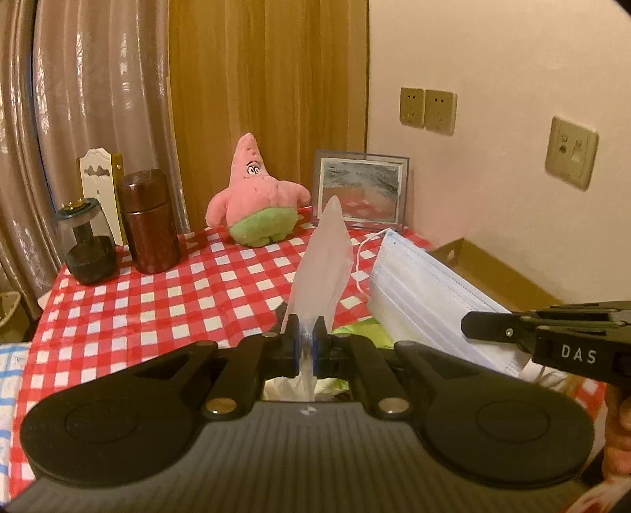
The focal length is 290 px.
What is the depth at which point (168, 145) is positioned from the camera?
1.317m

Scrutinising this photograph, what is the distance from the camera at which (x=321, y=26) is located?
1.901ft

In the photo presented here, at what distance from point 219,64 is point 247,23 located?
120 millimetres

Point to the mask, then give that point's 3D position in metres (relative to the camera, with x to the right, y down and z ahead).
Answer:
[426, 292], at (0.092, 0.033, 0.215)

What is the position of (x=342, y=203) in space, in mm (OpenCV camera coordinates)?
(81, -109, 681)

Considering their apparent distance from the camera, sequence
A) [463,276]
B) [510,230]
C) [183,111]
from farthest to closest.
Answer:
[183,111] > [463,276] > [510,230]

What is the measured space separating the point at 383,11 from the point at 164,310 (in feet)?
2.767

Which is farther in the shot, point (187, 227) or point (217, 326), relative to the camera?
point (187, 227)

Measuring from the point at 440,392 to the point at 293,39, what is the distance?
0.747 metres

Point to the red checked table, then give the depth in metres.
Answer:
(158, 300), 0.483 metres

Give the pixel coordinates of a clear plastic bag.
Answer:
(322, 261)

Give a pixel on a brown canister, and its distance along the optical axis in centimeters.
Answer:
(148, 221), 50.8 centimeters

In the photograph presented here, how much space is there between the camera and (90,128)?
1065mm

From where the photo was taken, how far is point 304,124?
699mm

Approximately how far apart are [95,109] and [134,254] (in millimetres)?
1103

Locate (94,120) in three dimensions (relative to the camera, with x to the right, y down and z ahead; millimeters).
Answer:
(-1056, -635, 1065)

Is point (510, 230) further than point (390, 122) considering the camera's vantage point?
No

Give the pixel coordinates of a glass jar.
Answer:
(85, 241)

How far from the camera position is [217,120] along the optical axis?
0.609 meters

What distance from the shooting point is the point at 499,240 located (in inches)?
18.27

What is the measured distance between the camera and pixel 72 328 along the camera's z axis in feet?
1.280

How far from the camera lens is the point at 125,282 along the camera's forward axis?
0.519 metres
